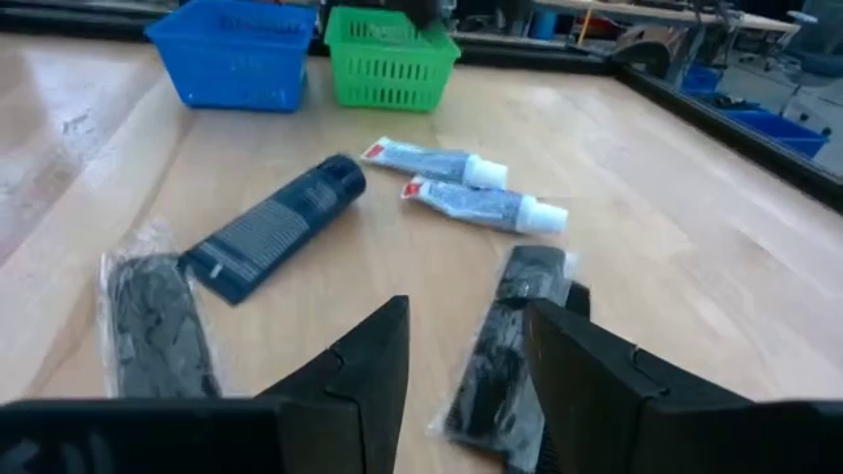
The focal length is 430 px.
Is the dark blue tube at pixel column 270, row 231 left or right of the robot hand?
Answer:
left
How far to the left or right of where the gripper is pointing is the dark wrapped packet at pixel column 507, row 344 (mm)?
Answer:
right: 25 millimetres
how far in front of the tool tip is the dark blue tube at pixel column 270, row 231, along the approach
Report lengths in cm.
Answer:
approx. 10.4 centimetres
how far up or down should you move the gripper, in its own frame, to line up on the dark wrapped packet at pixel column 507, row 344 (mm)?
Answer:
down: 53 millimetres
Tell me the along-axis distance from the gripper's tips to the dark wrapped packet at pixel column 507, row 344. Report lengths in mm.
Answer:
approx. 64 millimetres
